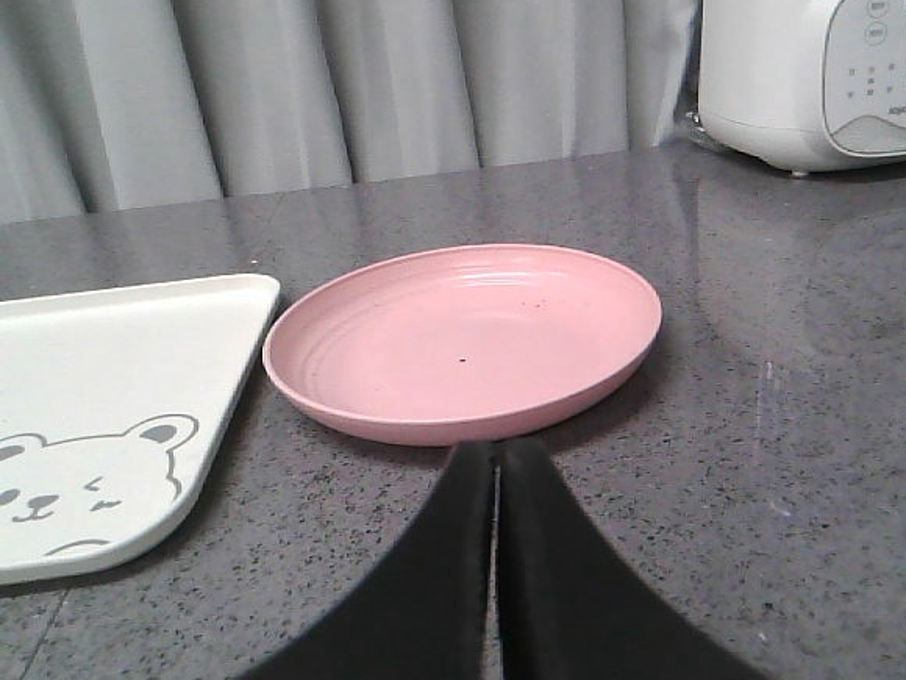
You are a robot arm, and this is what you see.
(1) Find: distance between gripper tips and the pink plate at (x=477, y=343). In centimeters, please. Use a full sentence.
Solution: The distance separating the pink plate at (x=477, y=343) from the fingertips is 29.2cm.
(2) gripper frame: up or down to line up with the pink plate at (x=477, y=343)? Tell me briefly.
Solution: It's down.
